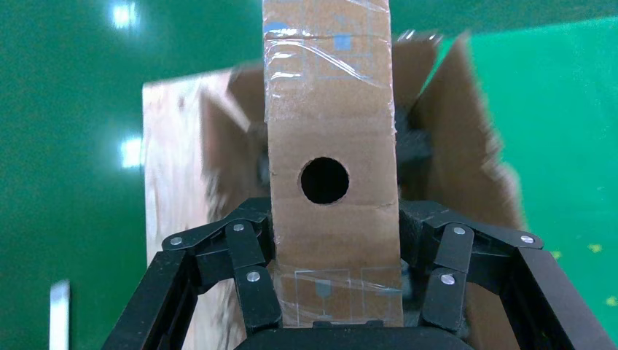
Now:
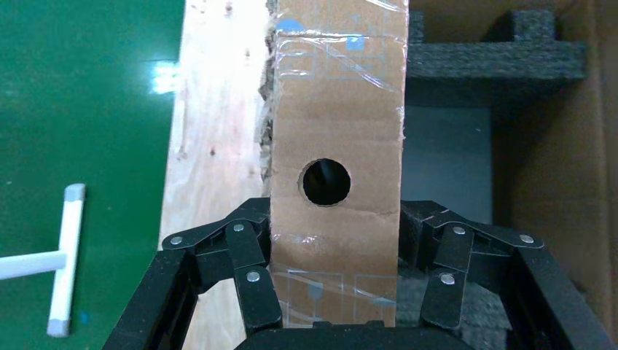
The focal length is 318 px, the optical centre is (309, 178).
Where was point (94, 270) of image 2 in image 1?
out of view
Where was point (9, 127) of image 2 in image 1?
out of view
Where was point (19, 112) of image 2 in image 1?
out of view
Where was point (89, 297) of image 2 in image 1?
out of view
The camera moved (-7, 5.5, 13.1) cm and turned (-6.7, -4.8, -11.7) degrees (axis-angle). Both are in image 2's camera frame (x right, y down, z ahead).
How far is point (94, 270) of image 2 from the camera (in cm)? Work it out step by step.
In image 1: out of view, so can't triangulate
Estimated depth ≈ 44.2 cm
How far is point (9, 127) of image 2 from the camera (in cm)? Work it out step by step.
In image 1: out of view, so can't triangulate
Estimated depth ≈ 46.8 cm
